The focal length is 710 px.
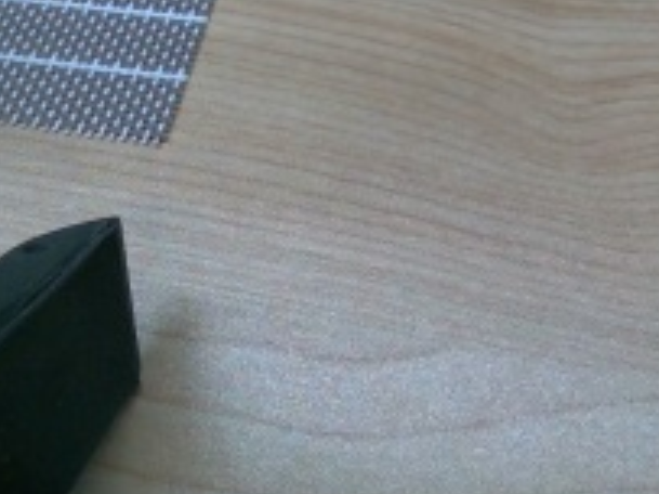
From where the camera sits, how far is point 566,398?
0.094 m

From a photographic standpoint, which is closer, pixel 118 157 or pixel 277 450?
pixel 277 450

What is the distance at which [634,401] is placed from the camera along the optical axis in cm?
9.3

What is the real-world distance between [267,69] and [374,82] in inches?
0.72

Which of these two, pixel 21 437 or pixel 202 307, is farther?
pixel 202 307

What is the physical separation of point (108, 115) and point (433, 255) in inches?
2.30

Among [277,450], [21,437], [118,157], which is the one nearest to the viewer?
[21,437]

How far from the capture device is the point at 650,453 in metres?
0.090

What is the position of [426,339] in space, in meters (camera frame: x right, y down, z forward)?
(0.014, 0.013, 0.099)

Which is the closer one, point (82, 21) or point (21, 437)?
point (21, 437)

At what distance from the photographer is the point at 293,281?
4.14 inches

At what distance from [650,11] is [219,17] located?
3.02 inches

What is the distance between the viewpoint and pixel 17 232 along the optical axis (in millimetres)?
113

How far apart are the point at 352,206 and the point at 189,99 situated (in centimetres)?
3.4

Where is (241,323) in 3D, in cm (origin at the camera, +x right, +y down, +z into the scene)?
(-1.2, 1.1, 10.4)

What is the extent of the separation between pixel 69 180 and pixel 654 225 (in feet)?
0.298

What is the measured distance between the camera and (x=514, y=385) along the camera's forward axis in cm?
9.6

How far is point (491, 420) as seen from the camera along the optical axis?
0.094 meters

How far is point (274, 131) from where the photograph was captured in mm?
115

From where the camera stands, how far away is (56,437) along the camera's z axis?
0.245 feet

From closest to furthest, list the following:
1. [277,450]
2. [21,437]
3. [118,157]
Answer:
[21,437] → [277,450] → [118,157]

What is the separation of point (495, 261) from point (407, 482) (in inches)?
1.30

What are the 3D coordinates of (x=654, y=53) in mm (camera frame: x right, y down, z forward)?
(56, -33, 114)
